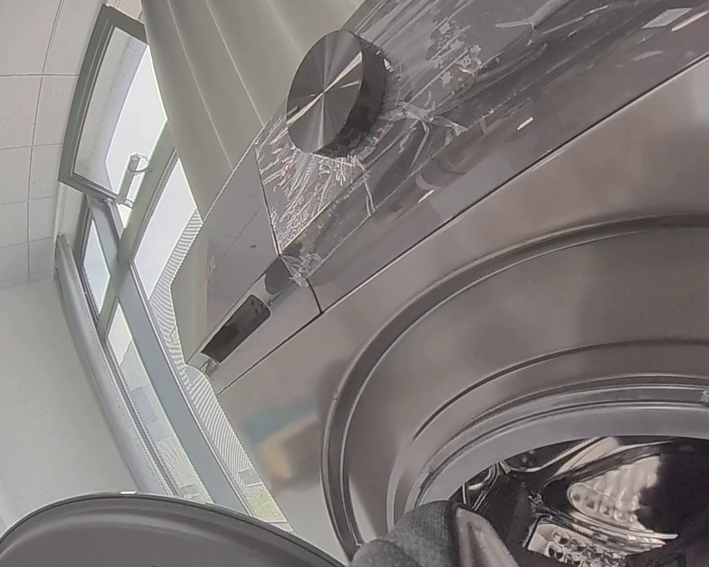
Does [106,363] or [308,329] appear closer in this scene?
[308,329]

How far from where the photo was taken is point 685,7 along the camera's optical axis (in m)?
0.08

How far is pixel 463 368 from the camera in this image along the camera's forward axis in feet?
0.59

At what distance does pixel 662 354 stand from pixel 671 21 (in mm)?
123

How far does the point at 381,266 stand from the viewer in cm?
18.6

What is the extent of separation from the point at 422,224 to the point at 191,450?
9.177 ft

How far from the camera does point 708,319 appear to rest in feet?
0.33

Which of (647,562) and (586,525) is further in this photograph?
(586,525)

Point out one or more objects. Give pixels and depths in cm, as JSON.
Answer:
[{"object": "round knob", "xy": [335, 92], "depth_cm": 16.5}]

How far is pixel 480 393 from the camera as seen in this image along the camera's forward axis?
178 millimetres

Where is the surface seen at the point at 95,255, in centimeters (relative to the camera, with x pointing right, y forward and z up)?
(-219.6, 303.8, 26.1)

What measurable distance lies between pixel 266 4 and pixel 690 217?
3.856 ft

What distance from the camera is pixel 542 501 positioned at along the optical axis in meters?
0.47

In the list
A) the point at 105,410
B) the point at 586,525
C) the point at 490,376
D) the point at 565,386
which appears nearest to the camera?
the point at 565,386

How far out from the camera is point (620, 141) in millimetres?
106

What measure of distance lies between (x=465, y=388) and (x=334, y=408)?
94 millimetres

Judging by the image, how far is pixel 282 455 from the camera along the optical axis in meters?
0.31

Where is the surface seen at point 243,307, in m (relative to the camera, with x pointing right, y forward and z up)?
(-0.077, 0.267, -0.016)
